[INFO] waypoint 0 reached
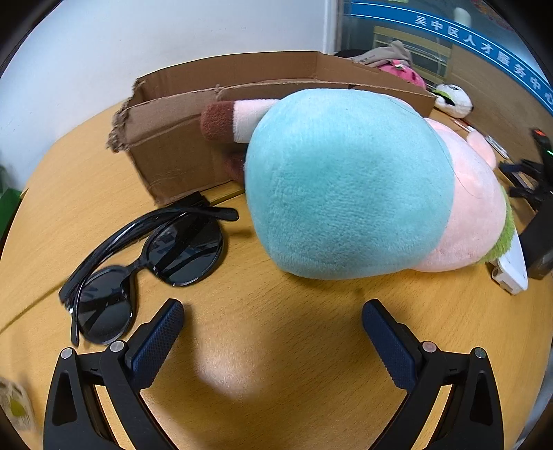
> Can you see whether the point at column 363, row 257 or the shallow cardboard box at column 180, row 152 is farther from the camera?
The shallow cardboard box at column 180, row 152
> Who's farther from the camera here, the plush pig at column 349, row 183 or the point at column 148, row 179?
The point at column 148, row 179
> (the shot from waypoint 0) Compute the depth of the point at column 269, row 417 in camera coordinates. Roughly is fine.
88 millimeters
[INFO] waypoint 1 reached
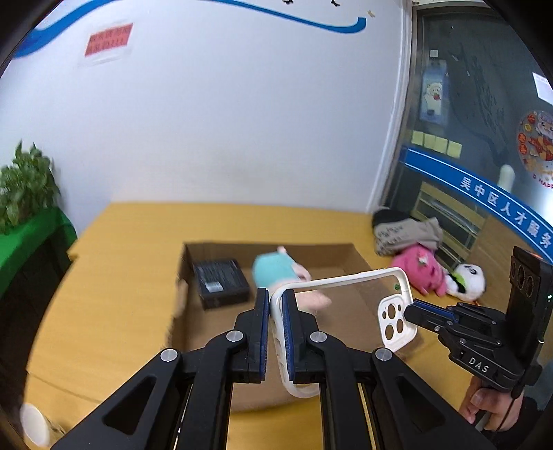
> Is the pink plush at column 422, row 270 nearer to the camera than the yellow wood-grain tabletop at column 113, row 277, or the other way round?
The yellow wood-grain tabletop
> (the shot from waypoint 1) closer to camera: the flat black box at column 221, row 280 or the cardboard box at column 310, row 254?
The flat black box
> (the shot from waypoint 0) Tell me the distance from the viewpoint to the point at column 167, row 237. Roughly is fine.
151 millimeters
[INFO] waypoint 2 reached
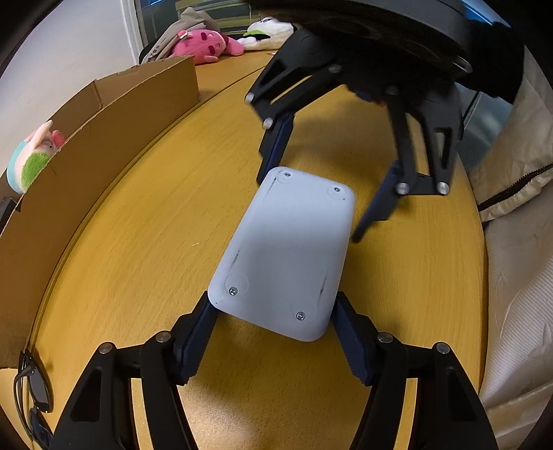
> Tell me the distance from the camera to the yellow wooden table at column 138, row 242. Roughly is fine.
148 millimeters
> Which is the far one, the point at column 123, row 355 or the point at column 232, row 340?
The point at column 232, row 340
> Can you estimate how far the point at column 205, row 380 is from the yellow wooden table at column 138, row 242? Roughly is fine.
116 millimeters
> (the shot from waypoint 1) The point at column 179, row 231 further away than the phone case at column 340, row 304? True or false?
True
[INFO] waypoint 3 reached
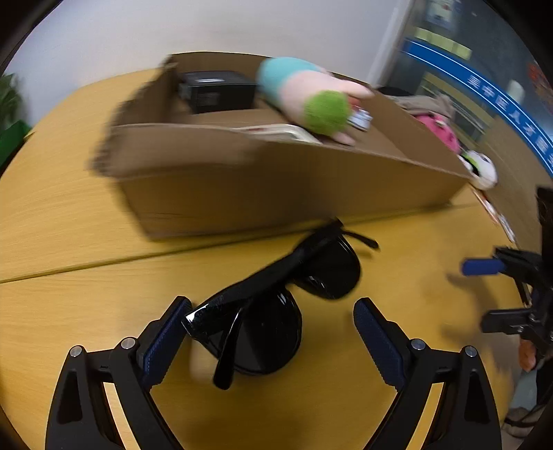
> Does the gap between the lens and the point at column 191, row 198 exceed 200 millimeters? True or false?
False
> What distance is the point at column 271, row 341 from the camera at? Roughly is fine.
104 millimeters
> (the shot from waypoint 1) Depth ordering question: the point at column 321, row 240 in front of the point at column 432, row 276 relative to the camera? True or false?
False
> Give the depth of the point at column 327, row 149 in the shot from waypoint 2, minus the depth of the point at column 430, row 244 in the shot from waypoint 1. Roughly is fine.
-420 millimeters
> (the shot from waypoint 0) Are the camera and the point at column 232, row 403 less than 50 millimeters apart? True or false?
False
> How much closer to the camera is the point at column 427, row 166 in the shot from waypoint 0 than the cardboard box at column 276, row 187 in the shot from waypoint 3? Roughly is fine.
37 millimeters
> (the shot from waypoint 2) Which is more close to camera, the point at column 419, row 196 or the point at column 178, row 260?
The point at column 178, row 260
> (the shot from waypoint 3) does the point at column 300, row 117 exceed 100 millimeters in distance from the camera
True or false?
True
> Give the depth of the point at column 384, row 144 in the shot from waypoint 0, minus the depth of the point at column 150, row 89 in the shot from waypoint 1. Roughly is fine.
-489 millimeters
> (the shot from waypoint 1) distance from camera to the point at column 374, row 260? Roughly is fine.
694 millimeters
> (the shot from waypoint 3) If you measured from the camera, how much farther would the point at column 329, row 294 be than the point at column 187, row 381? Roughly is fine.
45 millimeters
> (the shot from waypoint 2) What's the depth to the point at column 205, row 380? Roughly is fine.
103 millimeters
